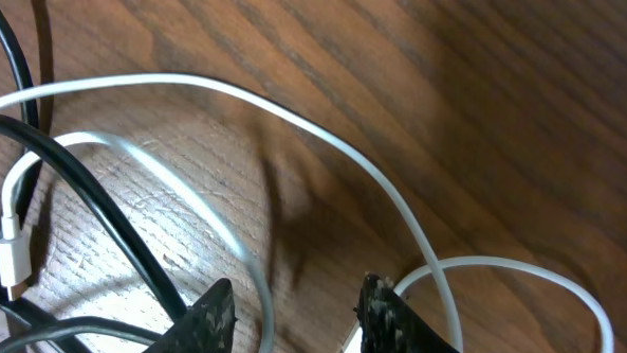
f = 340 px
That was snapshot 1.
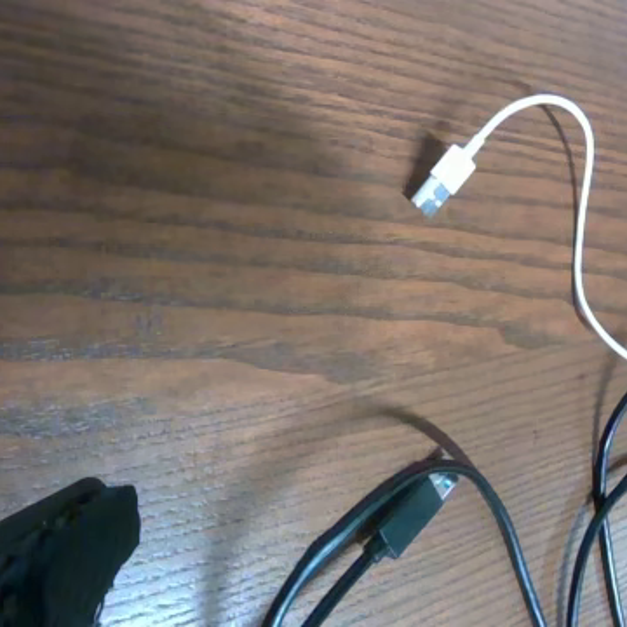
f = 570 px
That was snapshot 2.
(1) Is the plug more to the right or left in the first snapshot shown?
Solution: Left
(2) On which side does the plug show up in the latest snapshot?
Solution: Right
